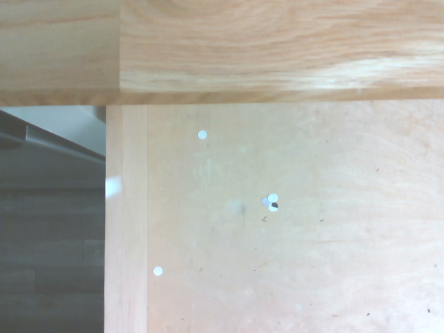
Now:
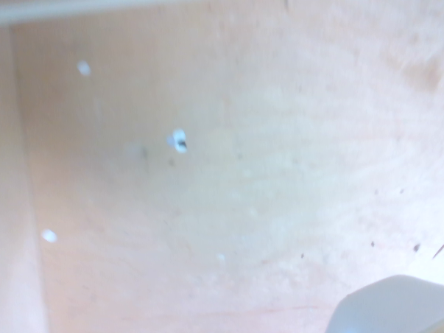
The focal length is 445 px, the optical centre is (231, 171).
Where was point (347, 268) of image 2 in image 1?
[406, 329]
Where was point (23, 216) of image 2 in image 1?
[136, 251]
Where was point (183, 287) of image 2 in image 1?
[262, 329]
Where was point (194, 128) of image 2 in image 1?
[286, 193]
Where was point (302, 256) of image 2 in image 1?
[367, 314]
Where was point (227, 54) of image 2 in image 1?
[319, 135]
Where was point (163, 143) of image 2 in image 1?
[259, 202]
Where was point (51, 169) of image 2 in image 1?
[164, 214]
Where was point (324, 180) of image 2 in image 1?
[392, 250]
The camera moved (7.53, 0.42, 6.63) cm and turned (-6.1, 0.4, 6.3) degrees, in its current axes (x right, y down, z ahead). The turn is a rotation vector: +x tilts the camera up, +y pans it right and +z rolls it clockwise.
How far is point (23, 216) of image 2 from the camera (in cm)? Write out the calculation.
In image 1: (136, 251)
Lens distortion: small
Corrected for the turn = (136, 251) rotated by (6.1, -0.4, -6.3) degrees = (141, 213)
Shift in x = 141 - 23 = 118 px
Pixels from centre = 141 - 231 = -90 px
Depth = (focal length · move right - pixels from centre · move ahead) / shift = (445 · 7.53 - (-90) · 6.63) / 118 = (3350.85 - (-596.7)) / 118 = 3947.55 / 118 = 33.5 cm
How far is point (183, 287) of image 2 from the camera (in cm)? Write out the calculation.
In image 1: (262, 329)
Lens distortion: small
Corrected for the turn = (262, 329) rotated by (6.1, -0.4, -6.3) degrees = (272, 273)
Shift in x = 272 - 183 = 89 px
Pixels from centre = 272 - 231 = 41 px
Depth = (focal length · move right - pixels from centre · move ahead) / shift = (445 · 7.53 - 41 · 6.63) / 89 = (3350.85 - 271.83) / 89 = 3079.02 / 89 = 34.6 cm
